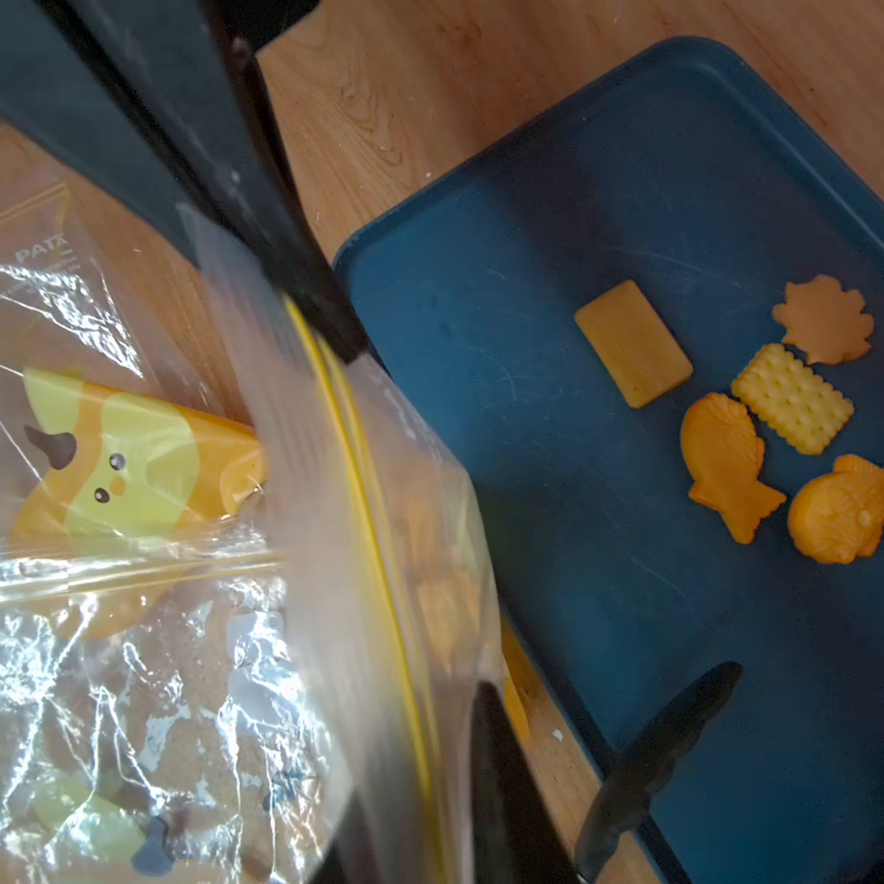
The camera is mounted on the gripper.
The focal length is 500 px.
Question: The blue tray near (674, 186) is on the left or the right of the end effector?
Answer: Easy: right.

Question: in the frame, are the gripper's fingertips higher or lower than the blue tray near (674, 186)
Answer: In the frame, the gripper's fingertips appear lower than the blue tray near (674, 186).

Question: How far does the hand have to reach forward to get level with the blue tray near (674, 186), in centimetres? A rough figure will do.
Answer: It's 24 centimetres.

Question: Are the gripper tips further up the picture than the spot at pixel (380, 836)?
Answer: Yes.

